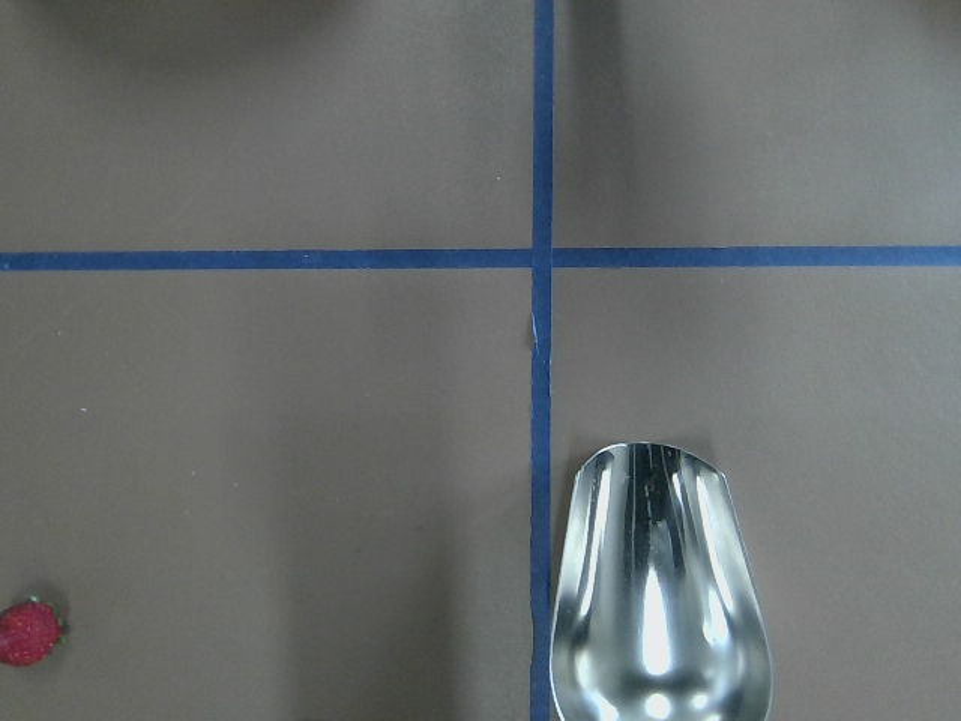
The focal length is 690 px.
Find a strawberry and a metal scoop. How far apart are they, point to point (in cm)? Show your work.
Strawberry: at (26, 634), depth ~ 34.0 cm
Metal scoop: at (652, 603), depth ~ 32.5 cm
Offset across the image ~ 30.5 cm
Depth offset = 34.0 - 32.5 = 1.5 cm
Straight-line distance = sqrt(offset across the image**2 + depth offset**2) = sqrt(30.5**2 + 1.5**2) = 30.5 cm
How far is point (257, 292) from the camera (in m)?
0.37
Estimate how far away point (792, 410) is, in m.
0.35
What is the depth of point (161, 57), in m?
0.37
